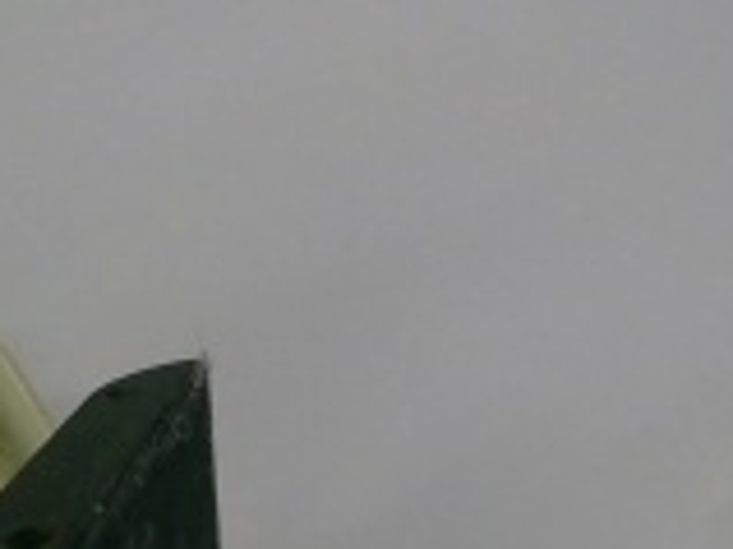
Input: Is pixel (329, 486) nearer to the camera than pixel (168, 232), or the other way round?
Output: pixel (329, 486)
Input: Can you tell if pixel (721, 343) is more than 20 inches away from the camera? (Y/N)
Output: N
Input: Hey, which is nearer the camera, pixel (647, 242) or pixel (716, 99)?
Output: pixel (647, 242)
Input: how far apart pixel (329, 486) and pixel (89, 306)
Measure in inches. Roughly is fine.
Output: 3 inches
